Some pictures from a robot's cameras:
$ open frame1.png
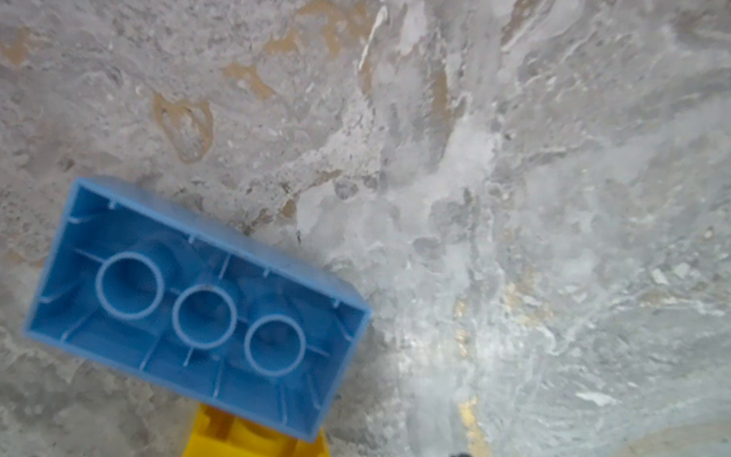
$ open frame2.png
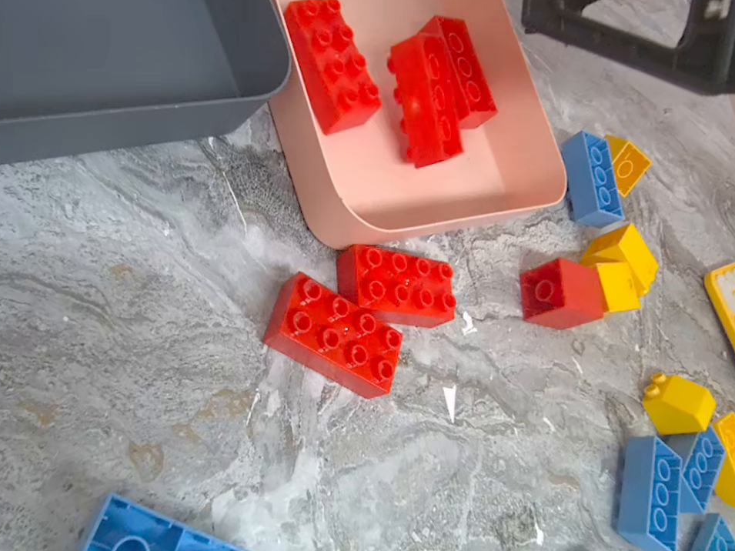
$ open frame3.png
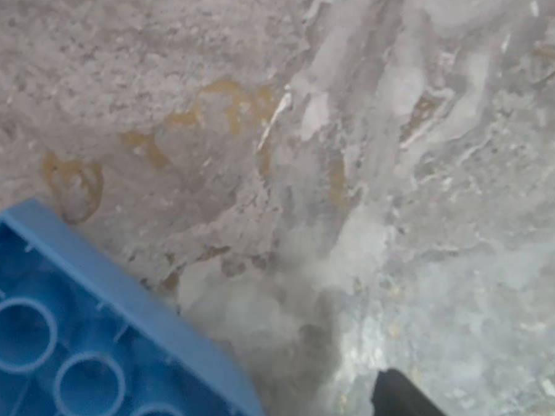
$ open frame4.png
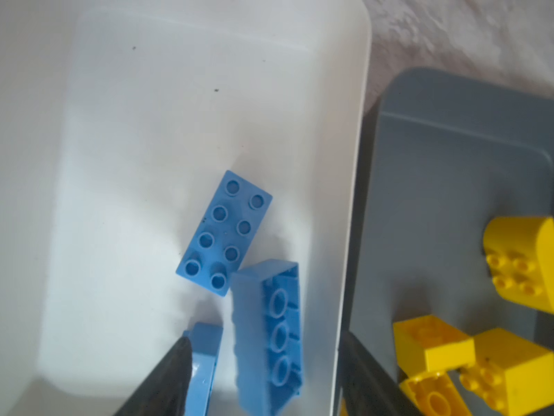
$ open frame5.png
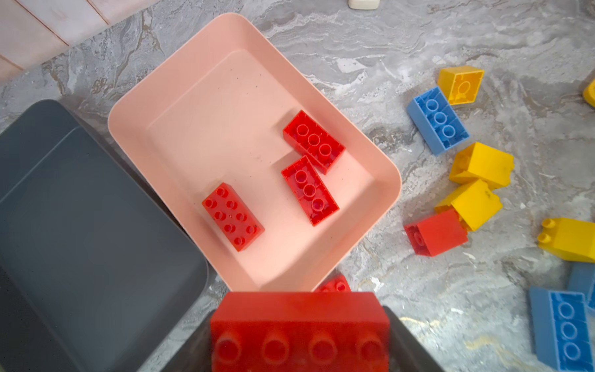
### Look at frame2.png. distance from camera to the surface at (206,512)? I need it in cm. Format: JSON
{"value_cm": 20.1}

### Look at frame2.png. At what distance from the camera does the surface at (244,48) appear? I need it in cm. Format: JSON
{"value_cm": 26.8}

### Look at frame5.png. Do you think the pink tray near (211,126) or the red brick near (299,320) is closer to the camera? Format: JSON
{"value": "red brick"}

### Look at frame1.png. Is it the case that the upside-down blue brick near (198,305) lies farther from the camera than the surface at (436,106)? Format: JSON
{"value": false}

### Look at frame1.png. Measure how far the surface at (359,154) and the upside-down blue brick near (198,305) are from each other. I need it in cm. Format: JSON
{"value_cm": 5.3}

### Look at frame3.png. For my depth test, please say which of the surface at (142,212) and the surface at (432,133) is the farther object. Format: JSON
{"value": "surface at (432,133)"}

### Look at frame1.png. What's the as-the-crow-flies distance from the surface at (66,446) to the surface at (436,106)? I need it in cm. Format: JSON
{"value_cm": 12.9}

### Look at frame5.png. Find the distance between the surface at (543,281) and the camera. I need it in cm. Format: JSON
{"value_cm": 22.4}

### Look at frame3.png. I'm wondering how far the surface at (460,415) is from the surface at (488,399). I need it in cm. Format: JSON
{"value_cm": 0.9}

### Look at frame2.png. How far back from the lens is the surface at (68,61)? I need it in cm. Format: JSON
{"value_cm": 22.6}

